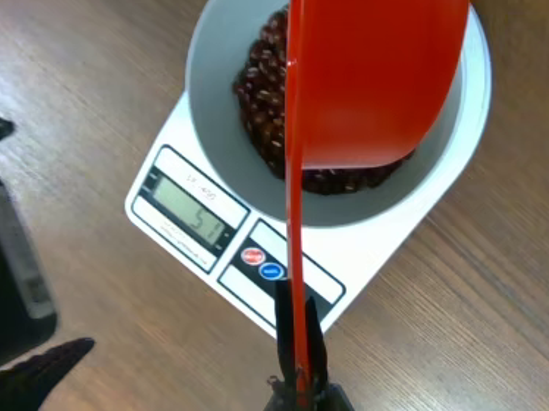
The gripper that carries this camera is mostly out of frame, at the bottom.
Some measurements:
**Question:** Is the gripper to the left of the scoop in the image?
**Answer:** yes

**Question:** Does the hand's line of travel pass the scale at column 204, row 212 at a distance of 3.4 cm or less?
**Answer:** no

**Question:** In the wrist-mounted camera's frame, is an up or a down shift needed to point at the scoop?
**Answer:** To be aimed dead at the scoop, I should move in my camera view up.

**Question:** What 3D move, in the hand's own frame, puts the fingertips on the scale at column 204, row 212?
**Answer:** Measured from the fingertips in gripper coordinates, the scale at column 204, row 212 lies 7.1 cm to the left, 4.2 cm down and 20.4 cm forward.

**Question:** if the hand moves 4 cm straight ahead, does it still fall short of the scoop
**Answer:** no

